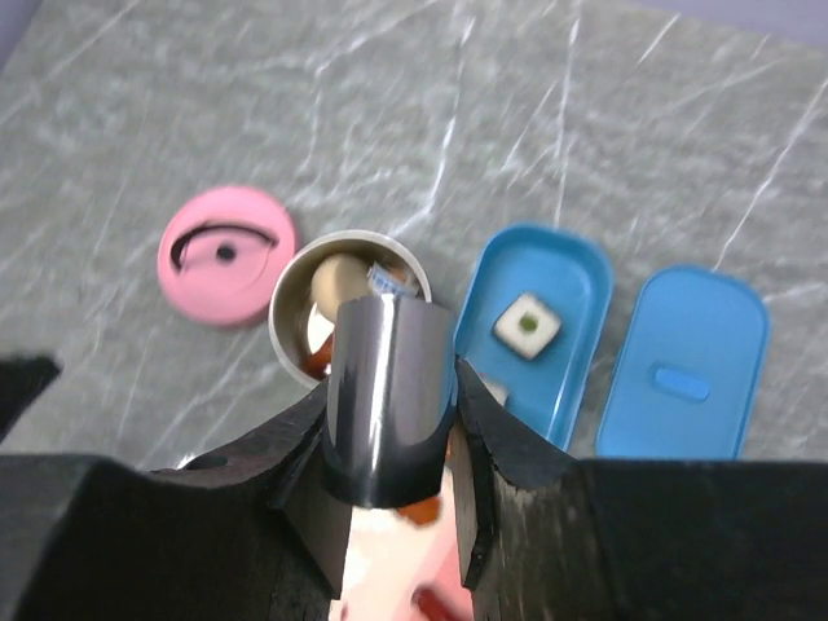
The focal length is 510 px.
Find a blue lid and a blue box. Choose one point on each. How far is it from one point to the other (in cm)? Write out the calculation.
Blue lid: pixel (682, 362), depth: about 39.5 cm
Blue box: pixel (569, 272), depth: about 41.9 cm
Offset in the image plane: about 10.9 cm
Depth offset = 41.9 - 39.5 = 2.4 cm
Distance = sqrt(offset in the image plane^2 + depth offset^2) = sqrt(10.9^2 + 2.4^2) = 11.2 cm
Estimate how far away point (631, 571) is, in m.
0.030
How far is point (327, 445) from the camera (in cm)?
9.2
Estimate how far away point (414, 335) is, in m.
0.101
